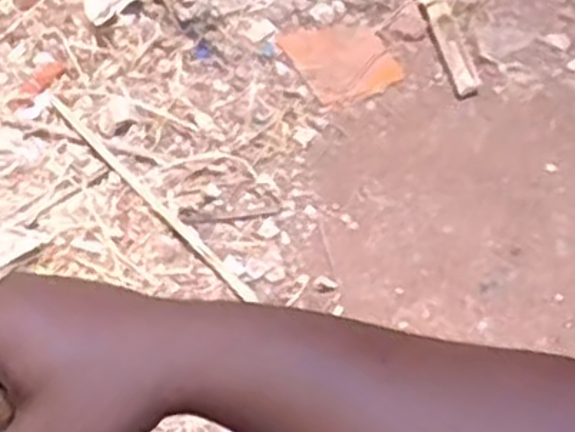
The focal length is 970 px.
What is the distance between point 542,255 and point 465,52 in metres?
0.343

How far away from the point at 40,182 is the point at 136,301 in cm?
75.2

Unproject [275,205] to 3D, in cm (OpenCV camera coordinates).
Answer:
(-1.5, -1.3, 114.4)

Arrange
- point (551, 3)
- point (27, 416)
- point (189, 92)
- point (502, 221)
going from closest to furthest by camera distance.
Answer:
1. point (27, 416)
2. point (502, 221)
3. point (189, 92)
4. point (551, 3)

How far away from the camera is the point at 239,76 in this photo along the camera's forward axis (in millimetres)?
1272

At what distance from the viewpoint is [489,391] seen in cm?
39.2

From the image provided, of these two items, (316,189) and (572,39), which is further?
(572,39)

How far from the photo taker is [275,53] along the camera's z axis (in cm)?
132.0

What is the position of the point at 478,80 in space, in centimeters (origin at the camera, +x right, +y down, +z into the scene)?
(24.1, -17.2, 125.7)

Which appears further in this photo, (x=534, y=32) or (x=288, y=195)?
(x=534, y=32)

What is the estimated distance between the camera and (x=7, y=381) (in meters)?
0.395

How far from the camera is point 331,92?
1.270 meters

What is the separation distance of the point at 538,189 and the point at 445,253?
0.138m

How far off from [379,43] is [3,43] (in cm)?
50.7

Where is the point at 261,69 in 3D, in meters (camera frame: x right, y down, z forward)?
(-0.035, -0.193, 1.283)

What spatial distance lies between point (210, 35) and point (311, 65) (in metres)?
0.140

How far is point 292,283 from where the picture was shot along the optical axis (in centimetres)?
107.4

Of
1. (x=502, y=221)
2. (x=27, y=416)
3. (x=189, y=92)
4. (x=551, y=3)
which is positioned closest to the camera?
(x=27, y=416)

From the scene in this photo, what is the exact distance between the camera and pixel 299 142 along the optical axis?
3.979 feet

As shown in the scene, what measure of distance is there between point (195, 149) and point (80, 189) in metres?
0.151

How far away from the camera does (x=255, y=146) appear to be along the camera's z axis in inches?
47.58

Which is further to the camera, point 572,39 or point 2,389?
point 572,39

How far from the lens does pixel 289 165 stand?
118.8cm
